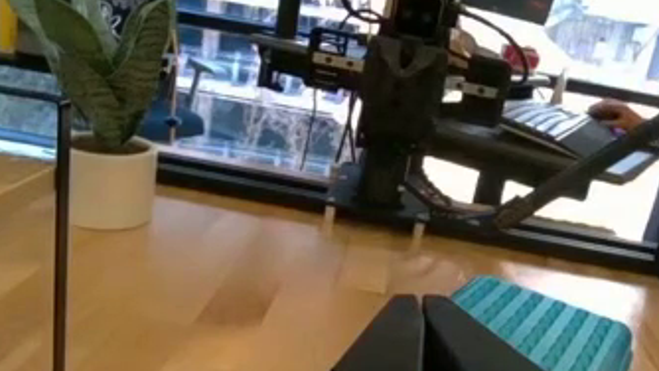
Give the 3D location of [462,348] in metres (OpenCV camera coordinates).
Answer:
(0.017, 0.021, 0.081)

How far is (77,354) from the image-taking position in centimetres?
41.7

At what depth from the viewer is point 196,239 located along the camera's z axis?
63.1 centimetres

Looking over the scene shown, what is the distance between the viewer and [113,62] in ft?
1.93

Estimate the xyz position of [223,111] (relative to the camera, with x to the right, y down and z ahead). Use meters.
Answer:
(-0.503, -0.352, 3.134)

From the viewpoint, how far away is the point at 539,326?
0.40 m

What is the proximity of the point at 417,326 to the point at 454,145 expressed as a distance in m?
0.96

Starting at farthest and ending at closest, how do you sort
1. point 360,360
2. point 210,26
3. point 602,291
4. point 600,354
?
point 210,26 > point 602,291 > point 600,354 > point 360,360

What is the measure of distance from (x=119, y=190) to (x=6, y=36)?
1.65 meters

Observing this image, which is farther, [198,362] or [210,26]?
[210,26]

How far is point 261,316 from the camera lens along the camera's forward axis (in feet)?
1.65

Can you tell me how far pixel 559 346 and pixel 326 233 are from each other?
361mm

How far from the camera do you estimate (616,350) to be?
39.5 centimetres

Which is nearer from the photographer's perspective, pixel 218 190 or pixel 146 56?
pixel 146 56

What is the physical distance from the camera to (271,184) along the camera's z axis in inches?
31.20

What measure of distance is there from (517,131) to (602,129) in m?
0.27

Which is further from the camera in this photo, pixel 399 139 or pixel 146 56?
pixel 399 139

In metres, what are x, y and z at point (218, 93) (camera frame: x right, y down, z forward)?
(-0.527, -0.434, 3.111)

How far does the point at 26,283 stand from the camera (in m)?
0.50

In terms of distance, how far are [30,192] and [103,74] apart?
1.011ft

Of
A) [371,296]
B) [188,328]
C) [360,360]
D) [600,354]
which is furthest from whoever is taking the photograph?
[371,296]

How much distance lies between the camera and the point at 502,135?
3.380ft

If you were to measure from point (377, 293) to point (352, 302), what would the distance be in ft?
0.12
